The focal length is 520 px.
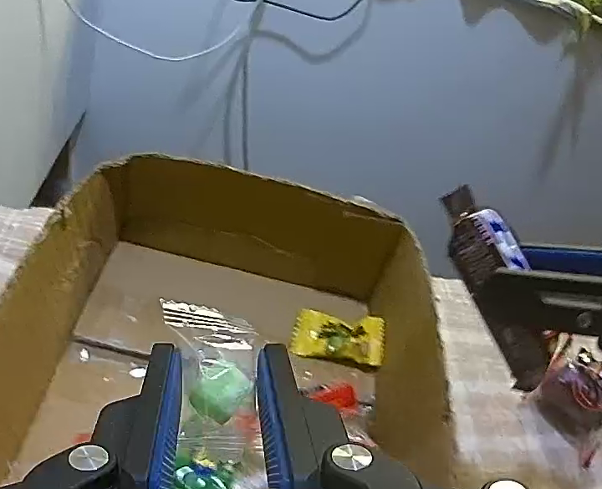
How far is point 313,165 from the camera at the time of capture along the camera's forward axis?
0.740 meters

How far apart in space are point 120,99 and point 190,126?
104 mm

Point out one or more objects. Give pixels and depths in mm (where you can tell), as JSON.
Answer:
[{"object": "pale green sweet", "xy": [221, 391]}, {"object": "open box", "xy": [414, 316], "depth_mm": 241}, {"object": "checked tablecloth", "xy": [506, 425], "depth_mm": 270}, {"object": "clear plastic packet", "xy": [209, 333]}, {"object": "yellow wrapped sweet", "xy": [339, 337], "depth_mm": 264}]

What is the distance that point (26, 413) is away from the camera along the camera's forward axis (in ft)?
0.602

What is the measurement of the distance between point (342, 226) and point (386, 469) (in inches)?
8.12

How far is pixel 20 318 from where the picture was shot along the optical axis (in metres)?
0.179

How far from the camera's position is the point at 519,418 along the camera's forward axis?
27.5 cm

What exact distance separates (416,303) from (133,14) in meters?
0.531

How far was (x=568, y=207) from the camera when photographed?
832 mm

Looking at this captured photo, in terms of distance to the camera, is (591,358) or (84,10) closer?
(591,358)

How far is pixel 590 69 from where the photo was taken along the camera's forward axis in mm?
672

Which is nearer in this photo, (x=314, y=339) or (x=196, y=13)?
(x=314, y=339)

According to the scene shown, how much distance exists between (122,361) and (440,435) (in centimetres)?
14.6

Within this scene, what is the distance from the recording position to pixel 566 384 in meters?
0.269

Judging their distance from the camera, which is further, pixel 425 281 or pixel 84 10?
pixel 84 10

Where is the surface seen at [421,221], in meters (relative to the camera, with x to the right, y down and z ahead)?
(0.196, -0.035, 0.820)

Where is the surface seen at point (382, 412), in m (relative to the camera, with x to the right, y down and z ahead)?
(0.041, 0.081, 0.239)

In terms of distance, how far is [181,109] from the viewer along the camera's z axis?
66.9 cm
